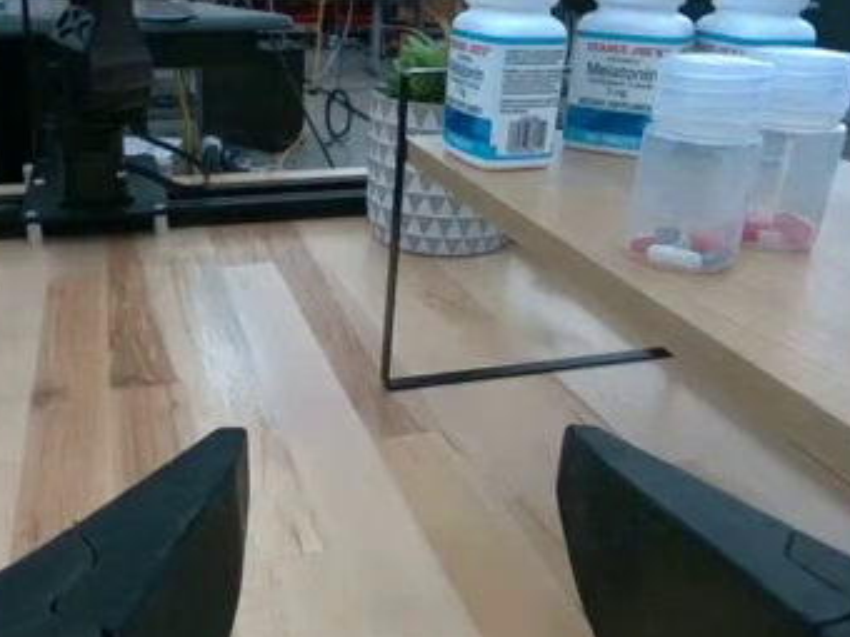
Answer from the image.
With depth held fixed, what translation aligns the gripper with the labelled bottle at (508, 36)? Answer in a sentence. Aiming the tool tip at the labelled bottle at (508, 36) without moving forward requires 2.4 inches to the right and 2.0 inches up.
how far is the small translucent bottle at (703, 136) away from the gripper tips
Answer in a sentence. The separation between the fingertips and the small translucent bottle at (703, 136) measures 6.9 inches.
How far ahead, along the approach direction, is the labelled bottle at (508, 36) from the gripper fingers? Answer in a sentence. The along-axis distance from the fingertips to the labelled bottle at (508, 36) works out to 10.3 inches.
